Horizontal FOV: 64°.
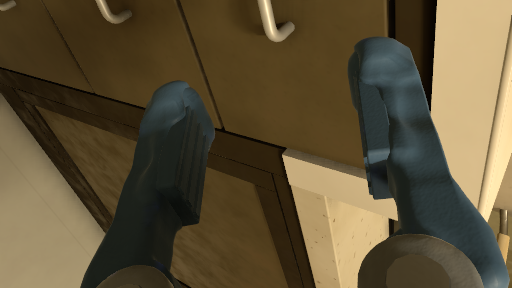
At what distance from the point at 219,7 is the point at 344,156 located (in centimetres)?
15.6

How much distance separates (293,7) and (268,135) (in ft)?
0.46

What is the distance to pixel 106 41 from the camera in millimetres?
448

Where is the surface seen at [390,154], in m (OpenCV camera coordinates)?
(0.027, 0.002, 0.084)

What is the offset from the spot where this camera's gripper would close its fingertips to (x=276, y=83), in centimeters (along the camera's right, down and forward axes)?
(1.1, -3.4, 21.3)

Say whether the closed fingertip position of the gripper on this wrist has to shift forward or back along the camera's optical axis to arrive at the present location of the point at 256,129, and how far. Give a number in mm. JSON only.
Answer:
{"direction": "forward", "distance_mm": 270}

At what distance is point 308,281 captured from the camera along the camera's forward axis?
545 mm

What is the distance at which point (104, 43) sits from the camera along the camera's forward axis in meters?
0.45

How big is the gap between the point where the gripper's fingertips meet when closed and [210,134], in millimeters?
23

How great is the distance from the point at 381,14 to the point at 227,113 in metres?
0.20

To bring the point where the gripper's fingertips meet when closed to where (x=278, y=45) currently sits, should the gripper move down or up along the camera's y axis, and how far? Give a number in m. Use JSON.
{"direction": "up", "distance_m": 0.059}

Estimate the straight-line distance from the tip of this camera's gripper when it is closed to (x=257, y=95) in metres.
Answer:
0.24

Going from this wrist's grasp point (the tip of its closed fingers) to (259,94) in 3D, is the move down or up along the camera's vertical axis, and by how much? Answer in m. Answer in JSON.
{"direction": "up", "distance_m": 0.028}

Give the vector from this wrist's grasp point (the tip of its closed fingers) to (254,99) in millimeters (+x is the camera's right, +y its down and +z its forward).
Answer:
(-7, -25, 243)

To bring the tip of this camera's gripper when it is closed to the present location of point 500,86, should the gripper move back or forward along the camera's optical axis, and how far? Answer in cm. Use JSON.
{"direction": "forward", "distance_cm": 10.1}

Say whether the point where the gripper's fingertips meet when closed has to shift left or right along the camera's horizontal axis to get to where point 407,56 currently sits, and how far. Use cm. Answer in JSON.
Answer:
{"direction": "right", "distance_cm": 3.1}

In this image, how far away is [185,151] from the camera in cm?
10.5

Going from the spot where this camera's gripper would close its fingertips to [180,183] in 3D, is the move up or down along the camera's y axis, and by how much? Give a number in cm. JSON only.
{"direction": "down", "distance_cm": 2.4}

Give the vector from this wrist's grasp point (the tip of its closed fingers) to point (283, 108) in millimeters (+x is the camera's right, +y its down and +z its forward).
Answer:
(17, -15, 228)

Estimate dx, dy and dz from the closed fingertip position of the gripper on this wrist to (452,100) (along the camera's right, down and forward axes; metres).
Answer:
(0.111, -0.011, 0.123)
